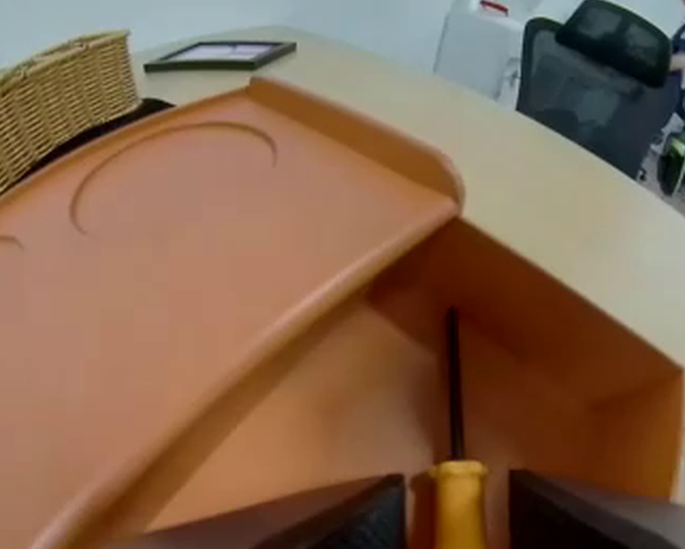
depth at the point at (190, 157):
13.4 cm
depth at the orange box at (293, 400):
12.4 cm
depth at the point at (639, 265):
19.5 cm
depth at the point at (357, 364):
13.5 cm
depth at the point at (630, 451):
7.5 cm
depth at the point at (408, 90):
41.0 cm
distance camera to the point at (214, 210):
11.0 cm
